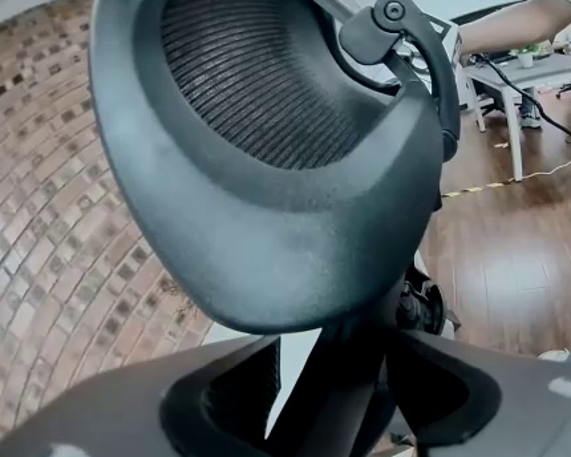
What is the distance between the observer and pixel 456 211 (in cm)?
111.2

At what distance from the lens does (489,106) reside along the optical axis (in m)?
1.413

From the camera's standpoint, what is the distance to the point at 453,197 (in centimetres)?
121.7

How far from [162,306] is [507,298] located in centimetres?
144.9

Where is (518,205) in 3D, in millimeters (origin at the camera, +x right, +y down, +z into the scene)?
(1469, -177, 741)

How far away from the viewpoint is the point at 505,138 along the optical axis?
1131 millimetres

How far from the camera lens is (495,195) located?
0.916 meters

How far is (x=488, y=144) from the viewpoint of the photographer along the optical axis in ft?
4.148

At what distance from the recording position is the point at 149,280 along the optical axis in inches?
23.79

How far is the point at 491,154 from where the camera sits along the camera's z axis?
1157 millimetres

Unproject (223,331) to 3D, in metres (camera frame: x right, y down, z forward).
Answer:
(-0.222, 0.346, 0.646)

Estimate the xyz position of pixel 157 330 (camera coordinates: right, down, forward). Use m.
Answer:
(-0.429, 0.317, 0.581)

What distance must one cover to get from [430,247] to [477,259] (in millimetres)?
325

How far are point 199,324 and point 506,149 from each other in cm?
254.1

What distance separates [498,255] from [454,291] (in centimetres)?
34.2

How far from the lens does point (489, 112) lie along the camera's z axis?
56.76 inches
